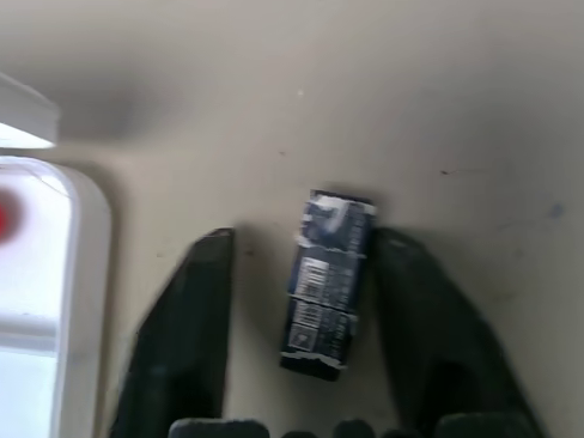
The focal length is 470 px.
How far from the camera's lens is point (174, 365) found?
0.265 ft

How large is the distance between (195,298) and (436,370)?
48mm

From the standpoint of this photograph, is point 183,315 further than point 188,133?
No

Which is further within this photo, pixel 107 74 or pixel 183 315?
pixel 107 74

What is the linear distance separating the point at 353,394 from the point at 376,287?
28 millimetres

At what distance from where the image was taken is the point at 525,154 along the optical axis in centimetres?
12.0

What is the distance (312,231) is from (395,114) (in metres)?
0.04

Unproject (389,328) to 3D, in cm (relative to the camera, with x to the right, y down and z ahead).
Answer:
(2.2, 2.5, 10.8)

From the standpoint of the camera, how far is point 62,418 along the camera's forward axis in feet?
0.36

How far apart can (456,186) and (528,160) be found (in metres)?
0.02

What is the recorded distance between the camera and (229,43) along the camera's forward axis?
0.13m

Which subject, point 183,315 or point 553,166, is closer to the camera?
point 183,315

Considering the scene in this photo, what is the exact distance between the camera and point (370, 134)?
12.4 centimetres

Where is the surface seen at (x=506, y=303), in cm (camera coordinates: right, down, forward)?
(5.2, 2.1, 11.8)

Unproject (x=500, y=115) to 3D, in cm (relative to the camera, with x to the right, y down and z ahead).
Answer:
(5.3, -2.6, 12.2)

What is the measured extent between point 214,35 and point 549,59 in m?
0.09

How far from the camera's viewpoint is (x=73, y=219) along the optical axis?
11.5cm

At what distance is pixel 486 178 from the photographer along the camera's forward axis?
12.1 cm

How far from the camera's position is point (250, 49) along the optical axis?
0.13 m

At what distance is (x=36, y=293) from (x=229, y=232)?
0.191 feet

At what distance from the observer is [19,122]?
8.5 centimetres
